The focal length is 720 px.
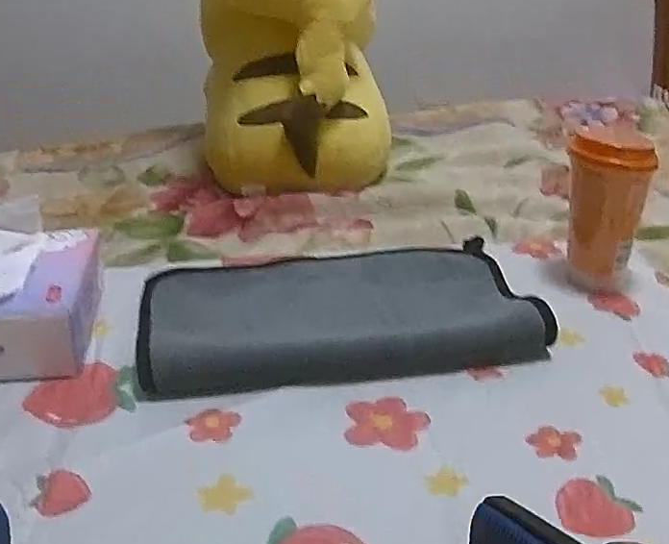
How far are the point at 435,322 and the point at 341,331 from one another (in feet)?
0.24

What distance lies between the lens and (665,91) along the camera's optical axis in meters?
1.91

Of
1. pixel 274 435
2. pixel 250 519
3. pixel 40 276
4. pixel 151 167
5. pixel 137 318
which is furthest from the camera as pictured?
pixel 151 167

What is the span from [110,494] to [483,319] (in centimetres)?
29.0

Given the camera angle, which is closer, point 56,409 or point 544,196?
point 56,409

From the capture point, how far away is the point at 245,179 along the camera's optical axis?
865 mm

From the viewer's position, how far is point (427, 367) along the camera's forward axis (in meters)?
0.50

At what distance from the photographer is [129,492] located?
1.246ft

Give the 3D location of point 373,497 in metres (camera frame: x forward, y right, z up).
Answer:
(0.384, 0.023, -0.124)

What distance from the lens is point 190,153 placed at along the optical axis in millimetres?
1016

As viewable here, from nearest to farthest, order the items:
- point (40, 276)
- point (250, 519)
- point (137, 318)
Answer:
point (250, 519) → point (40, 276) → point (137, 318)

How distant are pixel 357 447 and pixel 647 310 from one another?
32.3 centimetres

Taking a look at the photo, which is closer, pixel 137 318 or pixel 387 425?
pixel 387 425

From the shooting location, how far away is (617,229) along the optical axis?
0.59 meters

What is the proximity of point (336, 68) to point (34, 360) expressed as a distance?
50.0 centimetres

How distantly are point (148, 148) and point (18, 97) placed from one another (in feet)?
2.94

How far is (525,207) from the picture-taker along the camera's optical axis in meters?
0.86

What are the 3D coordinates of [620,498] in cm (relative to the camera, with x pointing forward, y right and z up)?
(37.9, 17.0, -12.7)

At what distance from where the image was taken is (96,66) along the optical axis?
5.671ft

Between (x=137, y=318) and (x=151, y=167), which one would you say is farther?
(x=151, y=167)

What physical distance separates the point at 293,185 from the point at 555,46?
141.6cm

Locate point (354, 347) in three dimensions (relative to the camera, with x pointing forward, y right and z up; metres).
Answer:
(0.494, 0.014, -0.052)

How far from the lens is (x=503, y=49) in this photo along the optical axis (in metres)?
1.94
